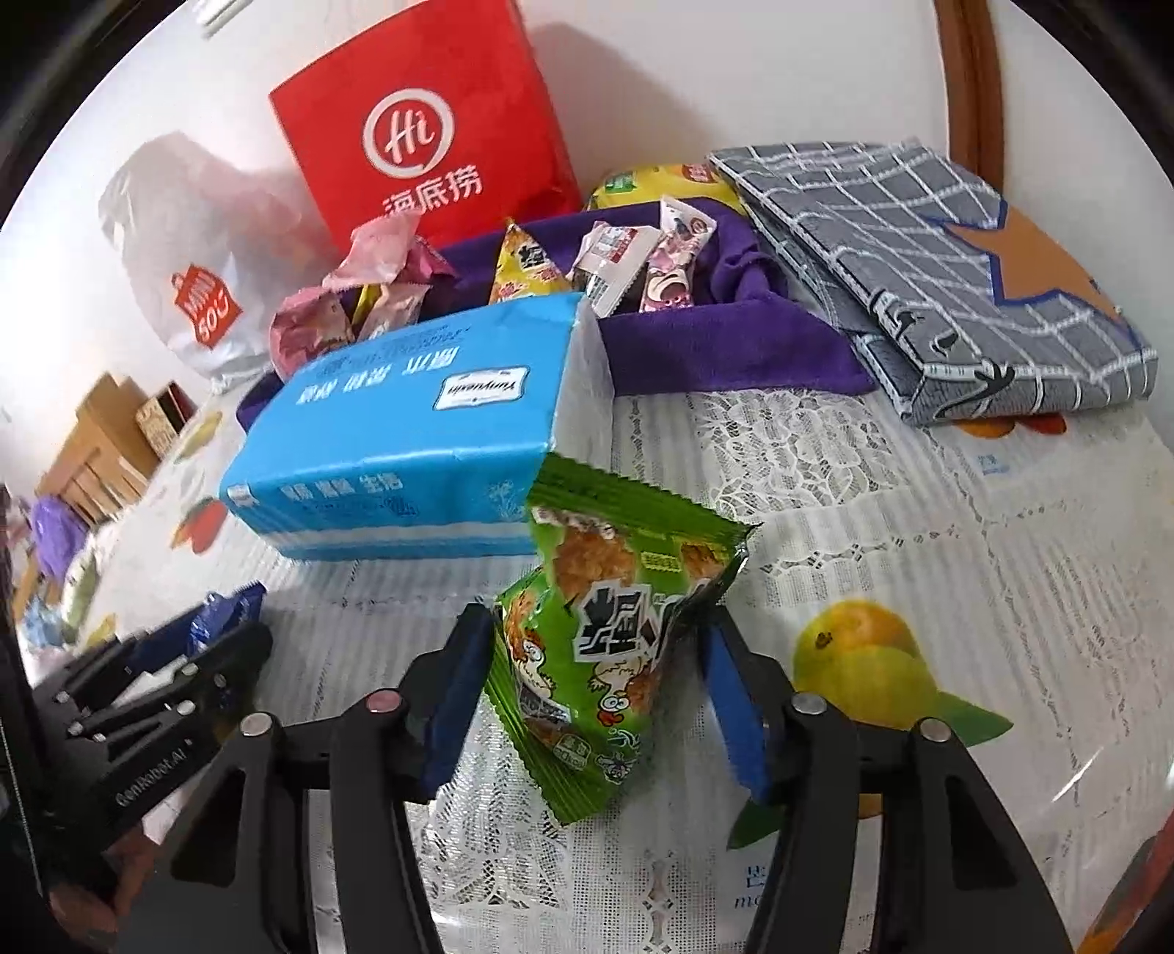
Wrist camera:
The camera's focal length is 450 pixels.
1. Depth-wise, which is further back, the yellow pack at (690, 180) or the purple cloth at (743, 336)?
the yellow pack
2. Does the width of the green packet at (633, 555) exceed 5.1 centimeters?
no
3. What's the camera depth reading for the green packet at (633, 555)? Use centimetres. Roughly is fine.
about 9 centimeters
